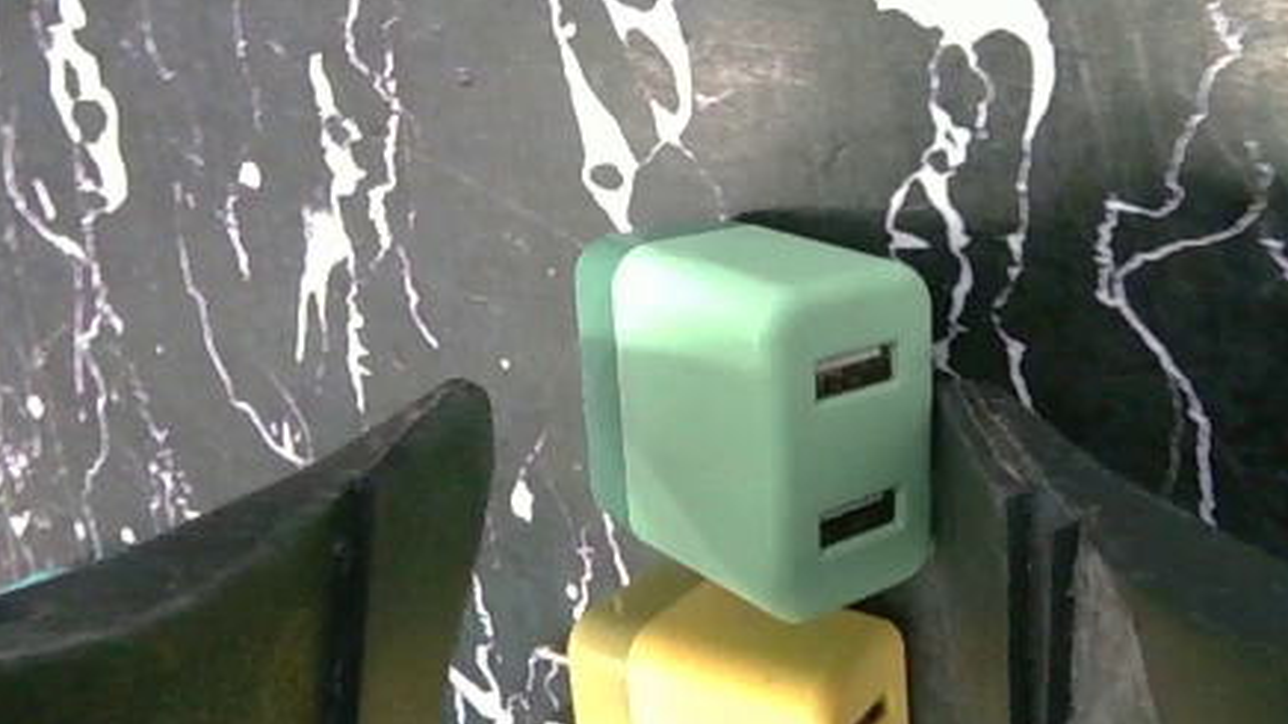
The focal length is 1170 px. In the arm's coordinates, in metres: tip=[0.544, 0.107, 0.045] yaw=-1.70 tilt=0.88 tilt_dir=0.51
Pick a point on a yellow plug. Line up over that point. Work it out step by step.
Yellow plug: at (766, 722)
Spot straight below the gripper: (710, 399)
Offset right in the image ≈ 0.010 m
Offset up in the image ≈ -0.043 m
Image right, in the arm's axes = (cos(yaw), sin(yaw)) = (cos(-1.70), sin(-1.70)) = (-0.129, -0.992)
Image up, in the arm's axes = (-sin(yaw), cos(yaw)) = (0.992, -0.129)
Move = offset right * image right + offset up * image up = 0.010 * (-0.129, -0.992) + (-0.043) * (0.992, -0.129) = (-0.044, -0.004) m
Target = tip + move = (0.544, 0.107) + (-0.044, -0.004) = (0.500, 0.103) m
Length of the move = sqrt((-0.044)^2 + (-0.004)^2) = 0.044 m
Already lined up (within 0.02 m)? 0.044 >= 0.02, so no
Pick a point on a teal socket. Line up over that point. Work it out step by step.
Teal socket: at (754, 359)
Spot straight below the gripper: (710, 399)
Offset right in the image ≈ 0.016 m
Offset up in the image ≈ 0.011 m
Image right, in the arm's axes = (cos(yaw), sin(yaw)) = (cos(-1.70), sin(-1.70)) = (-0.129, -0.992)
Image up, in the arm's axes = (-sin(yaw), cos(yaw)) = (0.992, -0.129)
Move = offset right * image right + offset up * image up = 0.016 * (-0.129, -0.992) + 0.011 * (0.992, -0.129) = (0.009, -0.017) m
Target = tip + move = (0.544, 0.107) + (0.009, -0.017) = (0.553, 0.090) m
Length of the move = sqrt(0.009^2 + (-0.017)^2) = 0.019 m
Already lined up (within 0.02 m)? 0.019 < 0.02, so yes
